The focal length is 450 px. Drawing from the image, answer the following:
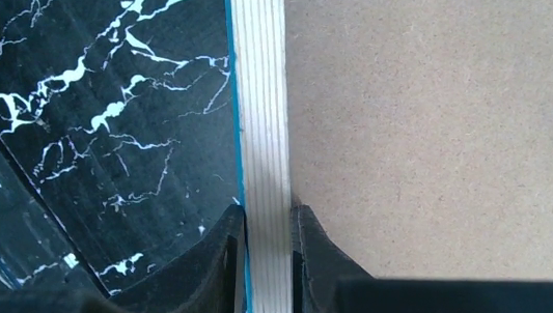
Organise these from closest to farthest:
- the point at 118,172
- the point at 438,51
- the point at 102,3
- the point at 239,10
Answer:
the point at 239,10 < the point at 438,51 < the point at 102,3 < the point at 118,172

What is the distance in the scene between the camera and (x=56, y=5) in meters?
0.282

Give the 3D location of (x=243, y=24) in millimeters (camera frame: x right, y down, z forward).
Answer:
(-9, -38, 130)

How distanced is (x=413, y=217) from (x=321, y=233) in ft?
0.251

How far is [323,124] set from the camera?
0.518ft

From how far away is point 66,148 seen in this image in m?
0.312

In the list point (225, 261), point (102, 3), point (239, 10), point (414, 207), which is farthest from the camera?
point (102, 3)

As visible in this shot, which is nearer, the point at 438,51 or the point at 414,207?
the point at 438,51

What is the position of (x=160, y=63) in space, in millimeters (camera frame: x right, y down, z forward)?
(-71, -57, 279)

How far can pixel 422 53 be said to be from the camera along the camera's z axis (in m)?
0.152

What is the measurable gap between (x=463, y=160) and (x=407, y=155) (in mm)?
23

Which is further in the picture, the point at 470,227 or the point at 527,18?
the point at 470,227

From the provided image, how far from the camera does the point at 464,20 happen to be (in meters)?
0.150

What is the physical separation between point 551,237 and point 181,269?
167 millimetres

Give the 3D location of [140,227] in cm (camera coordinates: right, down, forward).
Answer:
(-9.5, 5.0, 31.8)

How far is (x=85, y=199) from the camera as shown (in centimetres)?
32.1

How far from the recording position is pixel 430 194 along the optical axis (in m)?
0.172

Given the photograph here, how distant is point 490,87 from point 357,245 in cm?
7.8

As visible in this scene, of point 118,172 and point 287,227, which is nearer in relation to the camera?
point 287,227

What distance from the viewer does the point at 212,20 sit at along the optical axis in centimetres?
26.5

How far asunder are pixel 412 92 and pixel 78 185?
9.87 inches

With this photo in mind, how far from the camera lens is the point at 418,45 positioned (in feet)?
0.495

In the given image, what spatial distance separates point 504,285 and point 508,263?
0.180m
